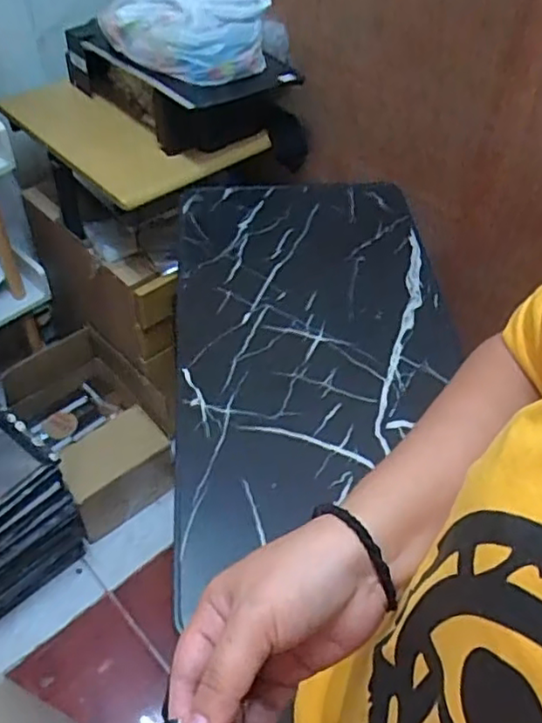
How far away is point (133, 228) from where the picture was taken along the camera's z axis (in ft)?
3.929

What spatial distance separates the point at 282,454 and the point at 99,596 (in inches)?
30.79

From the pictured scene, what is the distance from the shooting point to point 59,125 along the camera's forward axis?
1.181 meters

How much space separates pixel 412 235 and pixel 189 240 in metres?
0.362

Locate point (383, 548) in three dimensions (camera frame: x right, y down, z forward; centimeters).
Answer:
(5.5, 9.1, 30.7)

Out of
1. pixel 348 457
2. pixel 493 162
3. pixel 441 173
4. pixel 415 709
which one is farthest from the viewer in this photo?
pixel 441 173

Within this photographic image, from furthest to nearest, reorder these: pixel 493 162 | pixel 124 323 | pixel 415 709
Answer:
pixel 124 323 > pixel 493 162 > pixel 415 709

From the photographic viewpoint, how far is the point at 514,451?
0.797 feet

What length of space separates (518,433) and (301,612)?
0.124 metres

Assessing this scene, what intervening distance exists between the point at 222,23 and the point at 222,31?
3.0 centimetres

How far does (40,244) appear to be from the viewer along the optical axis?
1449 millimetres

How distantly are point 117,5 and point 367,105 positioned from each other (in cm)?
47.9

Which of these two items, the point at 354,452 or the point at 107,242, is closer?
the point at 354,452

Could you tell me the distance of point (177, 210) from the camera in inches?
47.77

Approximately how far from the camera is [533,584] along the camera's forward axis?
0.210m

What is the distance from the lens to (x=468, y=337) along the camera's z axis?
121.6 cm

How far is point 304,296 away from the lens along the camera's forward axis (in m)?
0.940

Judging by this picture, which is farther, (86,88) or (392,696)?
(86,88)

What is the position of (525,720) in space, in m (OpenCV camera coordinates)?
(0.083, 0.117, 0.204)

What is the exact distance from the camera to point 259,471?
0.734 metres

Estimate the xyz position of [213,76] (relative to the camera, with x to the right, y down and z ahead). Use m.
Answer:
(-0.096, -0.471, 1.048)

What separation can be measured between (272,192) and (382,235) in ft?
0.674

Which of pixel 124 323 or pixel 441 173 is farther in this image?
pixel 124 323
